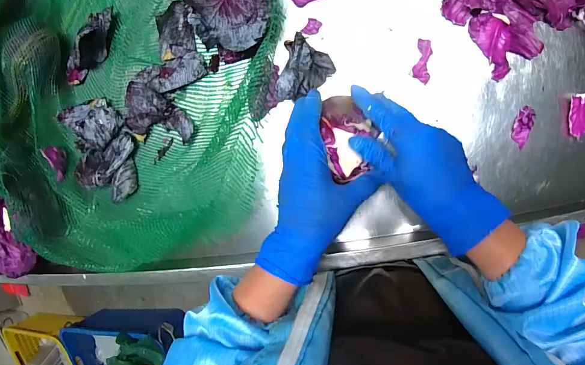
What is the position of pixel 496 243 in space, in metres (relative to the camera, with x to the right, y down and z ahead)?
(0.168, 0.053, 0.274)

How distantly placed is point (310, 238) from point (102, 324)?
157.9 cm

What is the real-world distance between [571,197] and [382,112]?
1.099 ft

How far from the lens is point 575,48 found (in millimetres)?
390

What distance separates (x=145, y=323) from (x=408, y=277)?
61.66 inches

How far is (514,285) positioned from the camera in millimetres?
259

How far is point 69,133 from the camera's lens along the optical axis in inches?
21.35

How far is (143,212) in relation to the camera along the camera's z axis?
0.510 metres

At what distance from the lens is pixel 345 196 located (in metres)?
0.349

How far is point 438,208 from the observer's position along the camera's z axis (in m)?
0.300

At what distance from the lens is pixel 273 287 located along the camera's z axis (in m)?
0.343

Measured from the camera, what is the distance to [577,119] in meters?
0.394

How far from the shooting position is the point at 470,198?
0.295 metres

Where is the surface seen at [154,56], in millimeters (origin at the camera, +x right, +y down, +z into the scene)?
(-210, -177, 495)

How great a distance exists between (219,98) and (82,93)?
0.268 m

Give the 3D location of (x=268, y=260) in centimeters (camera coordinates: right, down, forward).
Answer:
(-2.5, 7.4, 35.2)
